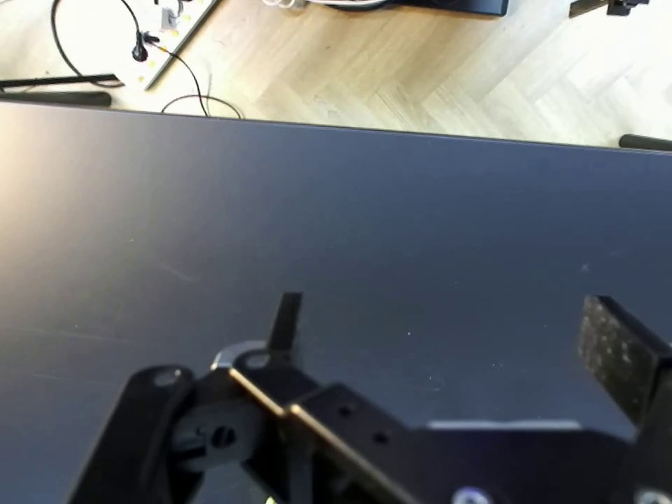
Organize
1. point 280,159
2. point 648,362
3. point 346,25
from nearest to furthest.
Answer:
1. point 648,362
2. point 280,159
3. point 346,25

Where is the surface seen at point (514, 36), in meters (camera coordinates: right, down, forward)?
(0.435, -0.528, 1.247)

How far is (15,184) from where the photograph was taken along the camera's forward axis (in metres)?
0.40

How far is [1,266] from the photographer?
16.47 inches

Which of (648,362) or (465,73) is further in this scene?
(465,73)

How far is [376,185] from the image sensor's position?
0.39 m

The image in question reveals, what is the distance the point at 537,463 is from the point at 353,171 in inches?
12.44

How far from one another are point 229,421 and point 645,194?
0.37 metres

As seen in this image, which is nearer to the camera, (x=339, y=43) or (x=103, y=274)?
(x=103, y=274)

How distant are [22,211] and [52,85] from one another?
1148mm

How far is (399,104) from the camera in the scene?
130.8cm

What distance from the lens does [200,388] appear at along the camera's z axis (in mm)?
113

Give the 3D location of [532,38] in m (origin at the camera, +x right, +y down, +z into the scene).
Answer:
(0.480, -0.523, 1.245)

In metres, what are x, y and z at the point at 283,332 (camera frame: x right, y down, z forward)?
(-0.013, 0.021, 0.131)

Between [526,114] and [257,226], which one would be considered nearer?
[257,226]

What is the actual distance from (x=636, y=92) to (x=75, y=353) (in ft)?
4.47

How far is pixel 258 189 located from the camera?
0.39 meters

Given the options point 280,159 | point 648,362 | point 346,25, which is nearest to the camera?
point 648,362

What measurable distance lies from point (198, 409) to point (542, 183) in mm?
337

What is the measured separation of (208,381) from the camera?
0.12 m

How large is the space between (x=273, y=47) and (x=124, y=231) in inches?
39.70

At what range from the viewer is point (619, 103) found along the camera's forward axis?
1.27 m

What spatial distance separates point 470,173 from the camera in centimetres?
38.0
